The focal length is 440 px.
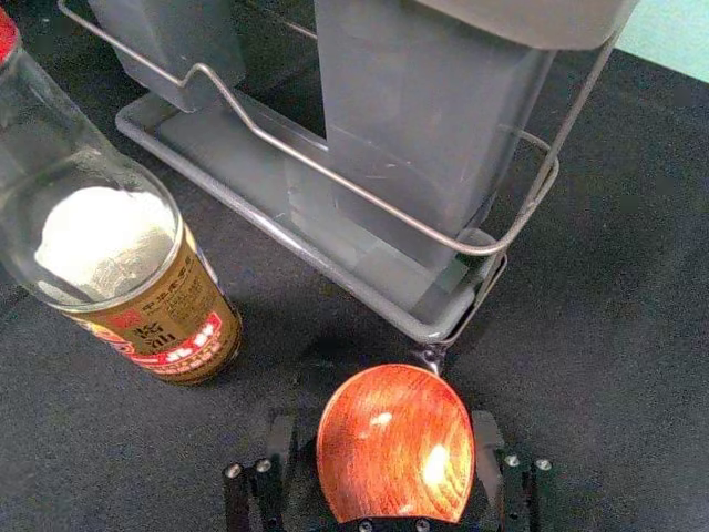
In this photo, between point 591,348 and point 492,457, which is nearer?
point 492,457

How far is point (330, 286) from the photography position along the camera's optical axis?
0.22 meters

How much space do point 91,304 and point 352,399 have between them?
0.322 feet

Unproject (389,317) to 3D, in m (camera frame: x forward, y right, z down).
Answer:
(0.195, 0.016, 0.023)

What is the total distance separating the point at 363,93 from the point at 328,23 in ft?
0.07

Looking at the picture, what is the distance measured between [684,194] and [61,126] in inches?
12.01

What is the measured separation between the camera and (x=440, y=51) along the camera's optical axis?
0.331 feet

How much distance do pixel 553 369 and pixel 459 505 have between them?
80 mm

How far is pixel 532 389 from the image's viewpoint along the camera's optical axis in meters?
0.20

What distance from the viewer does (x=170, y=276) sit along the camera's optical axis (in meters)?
0.13

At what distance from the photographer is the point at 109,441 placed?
0.18 m

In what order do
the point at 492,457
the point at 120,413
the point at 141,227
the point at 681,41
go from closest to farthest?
the point at 141,227, the point at 492,457, the point at 120,413, the point at 681,41

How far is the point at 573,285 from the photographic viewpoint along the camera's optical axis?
0.735 ft

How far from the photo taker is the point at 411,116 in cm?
12.2

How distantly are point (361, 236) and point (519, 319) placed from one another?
0.09 meters

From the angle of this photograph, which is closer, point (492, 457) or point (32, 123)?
point (32, 123)

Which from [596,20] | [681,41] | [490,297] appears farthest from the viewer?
[681,41]

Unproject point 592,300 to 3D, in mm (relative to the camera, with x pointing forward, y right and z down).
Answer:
(220, 121, 17)

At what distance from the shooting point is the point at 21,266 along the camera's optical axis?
11.1 cm

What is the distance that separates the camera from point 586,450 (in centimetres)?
18.5

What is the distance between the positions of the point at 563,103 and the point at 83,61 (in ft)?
1.11

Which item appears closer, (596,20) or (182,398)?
(596,20)

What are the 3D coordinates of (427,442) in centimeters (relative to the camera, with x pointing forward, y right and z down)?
(16.8, 2.8, 6.8)
